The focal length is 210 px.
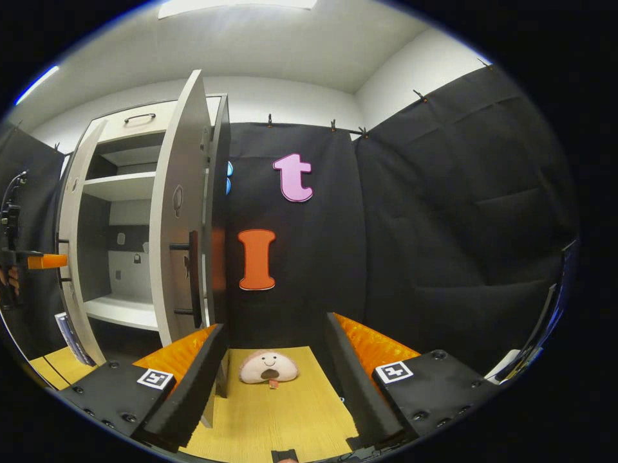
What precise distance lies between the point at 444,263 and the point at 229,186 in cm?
104.0

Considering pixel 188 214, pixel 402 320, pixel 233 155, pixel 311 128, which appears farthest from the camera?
pixel 311 128

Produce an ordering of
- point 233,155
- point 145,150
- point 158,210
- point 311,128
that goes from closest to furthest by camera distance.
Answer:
point 158,210 < point 145,150 < point 233,155 < point 311,128

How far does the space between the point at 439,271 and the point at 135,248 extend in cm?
124.7

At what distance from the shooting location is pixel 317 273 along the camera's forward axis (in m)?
0.991

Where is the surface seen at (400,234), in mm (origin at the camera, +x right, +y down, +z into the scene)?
(436, 13, 904)

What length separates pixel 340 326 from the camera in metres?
0.125

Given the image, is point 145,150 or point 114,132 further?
point 145,150

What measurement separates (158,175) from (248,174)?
0.807 metres

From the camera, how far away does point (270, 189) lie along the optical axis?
38.45 inches

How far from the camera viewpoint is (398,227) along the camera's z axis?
91.9cm

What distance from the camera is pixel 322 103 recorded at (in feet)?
6.063

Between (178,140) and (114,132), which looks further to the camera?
(114,132)

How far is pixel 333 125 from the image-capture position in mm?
1128

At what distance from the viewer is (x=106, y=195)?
1.508 feet

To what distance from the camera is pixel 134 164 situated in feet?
1.948

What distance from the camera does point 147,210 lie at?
0.636 meters

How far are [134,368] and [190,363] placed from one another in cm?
3.2

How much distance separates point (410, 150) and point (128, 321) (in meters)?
1.329

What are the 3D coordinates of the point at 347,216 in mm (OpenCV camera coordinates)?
(201, -88, 1052)

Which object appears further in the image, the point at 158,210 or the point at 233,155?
the point at 233,155

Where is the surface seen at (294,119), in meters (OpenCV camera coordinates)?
(-0.088, -1.231, 1.715)

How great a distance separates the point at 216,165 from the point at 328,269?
0.751 meters
